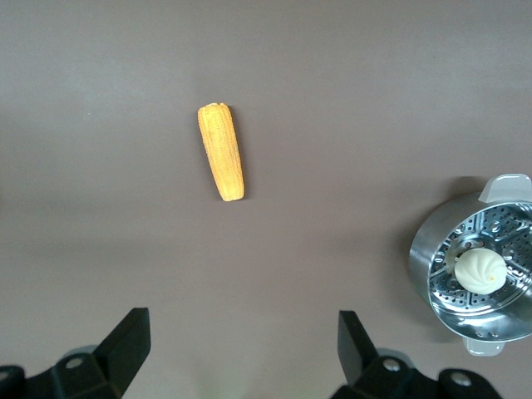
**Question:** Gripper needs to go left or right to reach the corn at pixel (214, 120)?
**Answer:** left

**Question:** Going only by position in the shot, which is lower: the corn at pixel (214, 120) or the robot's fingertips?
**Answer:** the robot's fingertips

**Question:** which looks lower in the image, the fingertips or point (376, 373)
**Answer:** point (376, 373)

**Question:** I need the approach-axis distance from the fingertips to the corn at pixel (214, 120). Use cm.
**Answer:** 34.0

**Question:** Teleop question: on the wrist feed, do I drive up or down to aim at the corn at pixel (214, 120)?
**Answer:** up

